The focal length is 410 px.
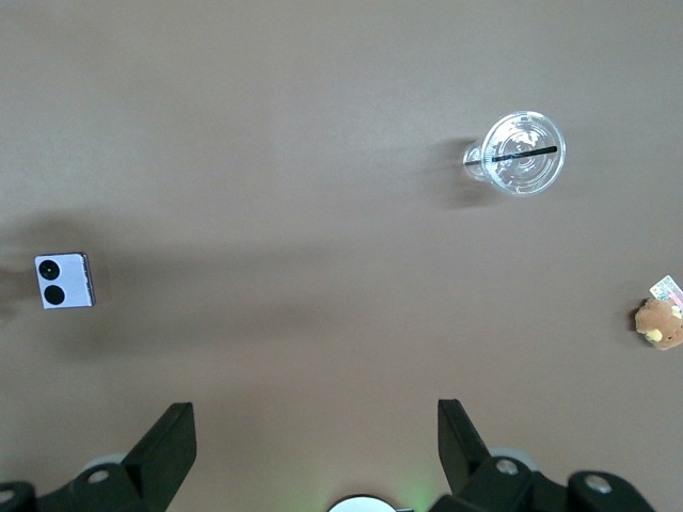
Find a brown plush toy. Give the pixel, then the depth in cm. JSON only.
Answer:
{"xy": [660, 322], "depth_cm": 62.6}

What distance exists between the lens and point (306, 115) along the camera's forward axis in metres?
0.603

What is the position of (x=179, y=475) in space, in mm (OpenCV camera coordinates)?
(-55, 73, 137)

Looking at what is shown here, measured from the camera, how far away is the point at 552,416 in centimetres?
68.5

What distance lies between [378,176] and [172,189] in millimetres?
312

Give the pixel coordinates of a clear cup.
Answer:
(523, 156)

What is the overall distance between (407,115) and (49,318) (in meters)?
0.648

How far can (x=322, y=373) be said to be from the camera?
675 millimetres

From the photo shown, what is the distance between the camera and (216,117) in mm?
604

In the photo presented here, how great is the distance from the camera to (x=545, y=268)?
0.641m

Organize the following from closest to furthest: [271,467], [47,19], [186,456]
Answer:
[186,456], [47,19], [271,467]

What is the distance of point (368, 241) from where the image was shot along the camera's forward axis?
636 mm

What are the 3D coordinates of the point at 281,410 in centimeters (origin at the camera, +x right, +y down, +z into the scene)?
(-10.5, 25.4, 68.7)

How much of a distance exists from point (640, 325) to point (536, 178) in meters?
0.352

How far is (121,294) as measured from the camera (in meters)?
0.654

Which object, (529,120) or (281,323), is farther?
(281,323)

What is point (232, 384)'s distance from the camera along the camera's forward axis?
679mm

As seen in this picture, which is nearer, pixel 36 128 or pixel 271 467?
pixel 36 128

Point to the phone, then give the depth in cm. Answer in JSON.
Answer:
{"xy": [66, 281], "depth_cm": 63.1}

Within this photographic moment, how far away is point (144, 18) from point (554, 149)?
1.882 ft
